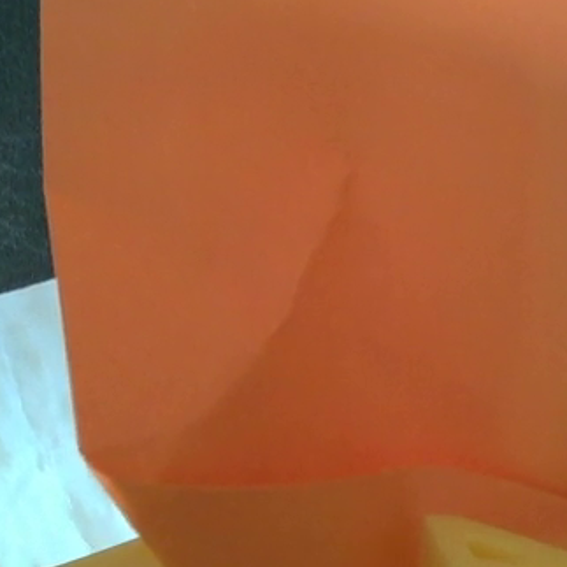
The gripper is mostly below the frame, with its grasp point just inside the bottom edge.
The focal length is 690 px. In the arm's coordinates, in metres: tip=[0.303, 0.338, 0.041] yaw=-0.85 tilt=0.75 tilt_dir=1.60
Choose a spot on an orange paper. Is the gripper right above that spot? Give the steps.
Orange paper: at (471, 260)
Where the gripper would land: (330, 547)
Offset right in the picture: about 0.012 m
Offset up in the picture: about 0.039 m
Picture right, in the arm's axes = (cos(yaw), sin(yaw)) = (cos(-0.85), sin(-0.85)) = (0.660, -0.751)
Picture up, in the arm's axes = (-sin(yaw), cos(yaw)) = (0.751, 0.660)
Move = offset right * picture right + offset up * picture up = 0.012 * (0.660, -0.751) + 0.039 * (0.751, 0.660) = (0.037, 0.017) m
Goal = tip + move = (0.303, 0.338) + (0.037, 0.017) = (0.340, 0.355) m
Length of the move = sqrt(0.037^2 + 0.017^2) = 0.041 m
Lined up (within 0.02 m)? 0.041 >= 0.02, so no
